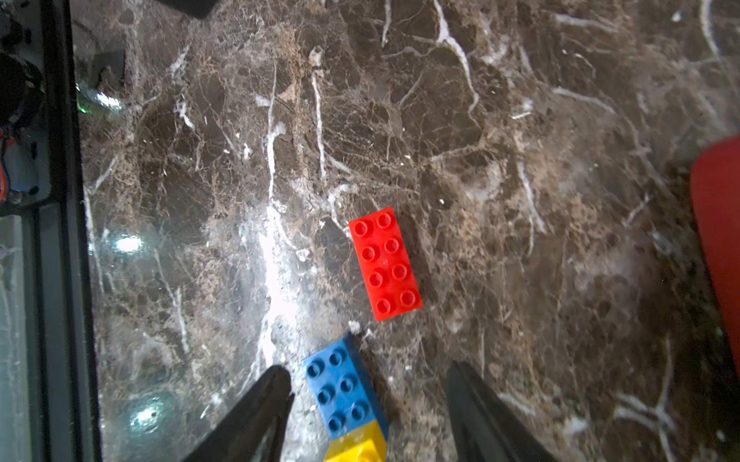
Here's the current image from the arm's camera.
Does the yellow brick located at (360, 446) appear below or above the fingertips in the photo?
below
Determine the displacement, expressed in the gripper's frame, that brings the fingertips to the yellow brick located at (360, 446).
left 5 millimeters, down 74 millimeters, forward 14 millimeters
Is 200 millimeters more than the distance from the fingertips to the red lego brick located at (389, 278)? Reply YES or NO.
YES
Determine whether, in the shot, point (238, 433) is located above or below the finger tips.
below
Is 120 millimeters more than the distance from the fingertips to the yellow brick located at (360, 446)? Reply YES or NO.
YES
